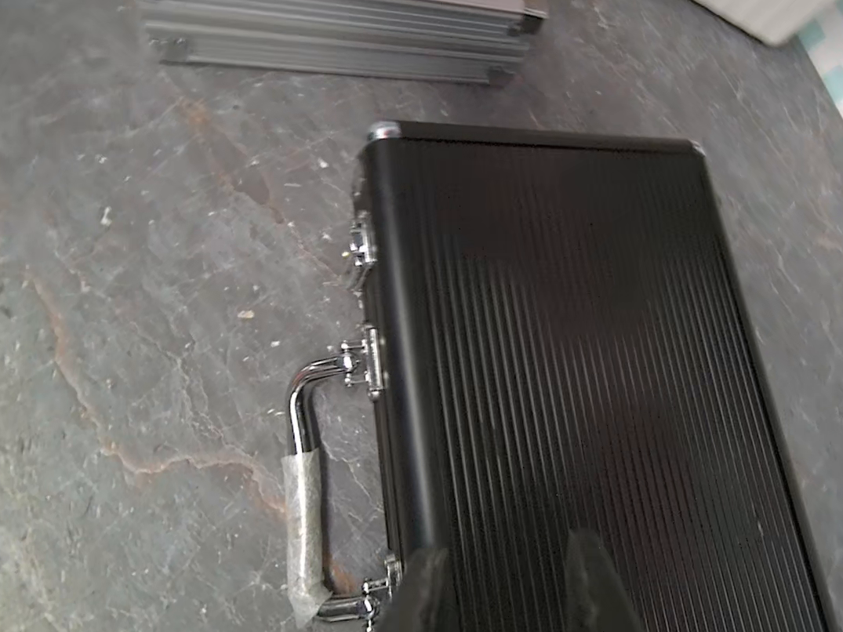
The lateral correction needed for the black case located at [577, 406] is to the right.
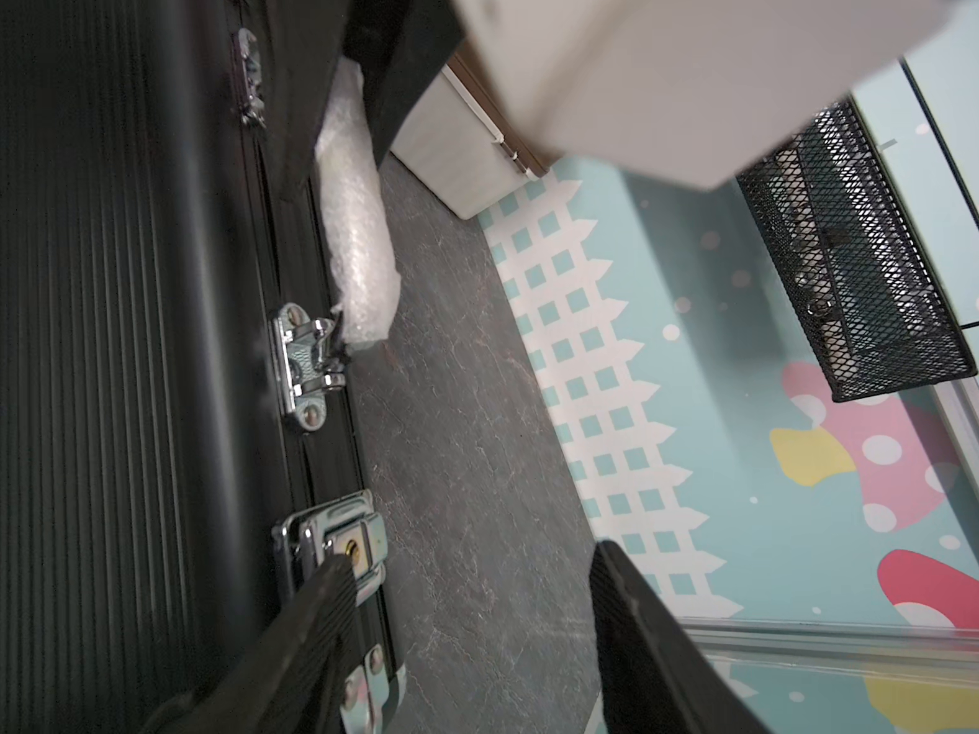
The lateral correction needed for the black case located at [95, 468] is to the left.
